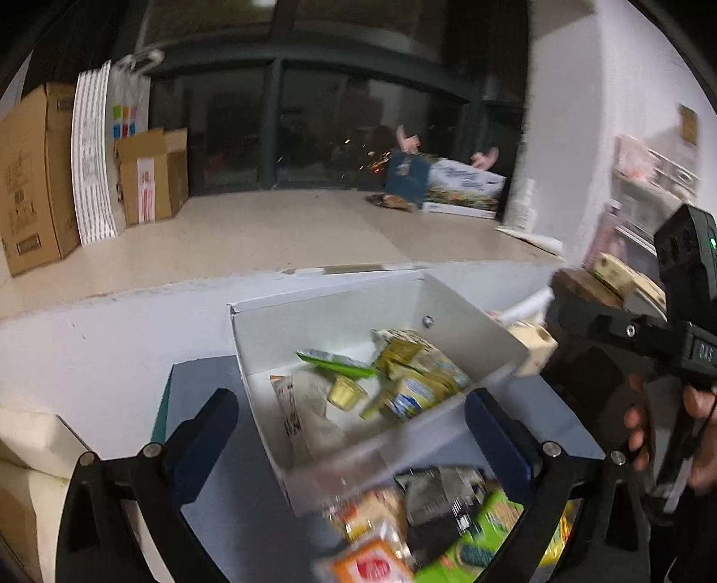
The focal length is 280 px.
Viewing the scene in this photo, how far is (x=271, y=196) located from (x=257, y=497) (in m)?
0.69

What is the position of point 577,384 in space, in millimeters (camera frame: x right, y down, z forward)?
(1127, 370, 1013)

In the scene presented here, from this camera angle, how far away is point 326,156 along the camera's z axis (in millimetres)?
780

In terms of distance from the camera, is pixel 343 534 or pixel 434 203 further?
pixel 434 203

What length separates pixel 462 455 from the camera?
284 mm

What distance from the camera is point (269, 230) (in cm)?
46.3

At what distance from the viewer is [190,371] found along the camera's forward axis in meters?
0.34

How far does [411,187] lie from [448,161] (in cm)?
13.8

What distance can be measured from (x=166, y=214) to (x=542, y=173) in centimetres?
102.1

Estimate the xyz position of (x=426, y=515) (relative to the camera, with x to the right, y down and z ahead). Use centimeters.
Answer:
(6.3, 17.7, 18.4)

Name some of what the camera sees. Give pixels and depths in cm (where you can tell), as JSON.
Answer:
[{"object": "pale packet", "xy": [308, 418], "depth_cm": 25.6}, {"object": "printed carton", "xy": [453, 188], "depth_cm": 69.5}, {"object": "yellow-green bag", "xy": [416, 377], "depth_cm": 29.7}, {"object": "paper bag", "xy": [108, 149]}, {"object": "white cardboard box", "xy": [461, 322], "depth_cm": 36.3}, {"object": "clear jelly cup", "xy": [344, 392]}]

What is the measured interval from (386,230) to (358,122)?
0.50 meters

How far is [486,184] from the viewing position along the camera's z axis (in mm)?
722

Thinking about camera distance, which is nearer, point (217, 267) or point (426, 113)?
point (217, 267)

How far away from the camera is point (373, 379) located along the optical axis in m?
0.37

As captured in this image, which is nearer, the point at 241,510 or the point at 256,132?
the point at 241,510

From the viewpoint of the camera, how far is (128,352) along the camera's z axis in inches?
12.11

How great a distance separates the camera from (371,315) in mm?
402
